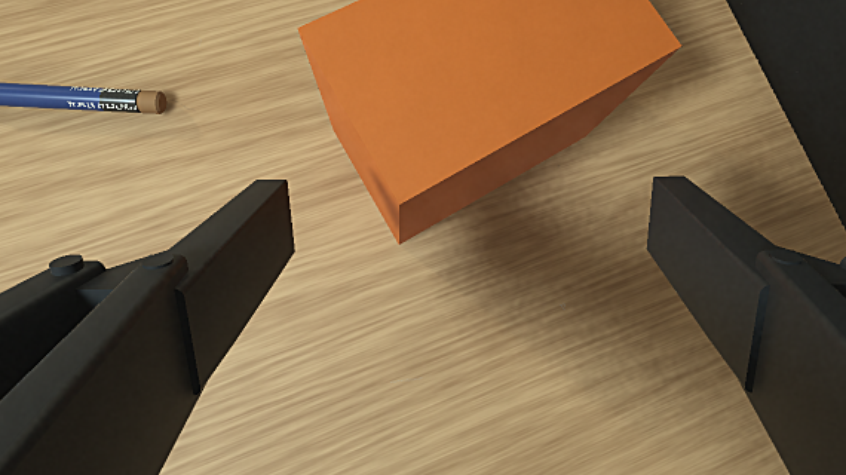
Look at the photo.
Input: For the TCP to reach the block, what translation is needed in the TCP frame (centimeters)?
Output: 0 right, then 3 up, then 4 forward
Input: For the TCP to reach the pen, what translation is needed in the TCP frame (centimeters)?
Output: 17 left, then 1 up, then 10 forward
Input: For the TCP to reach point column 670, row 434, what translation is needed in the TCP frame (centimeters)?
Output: 9 right, then 13 down, then 6 forward
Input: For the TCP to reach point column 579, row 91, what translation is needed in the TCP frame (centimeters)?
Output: 3 right, then 3 up, then 4 forward
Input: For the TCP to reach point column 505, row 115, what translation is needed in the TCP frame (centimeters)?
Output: 1 right, then 2 up, then 3 forward
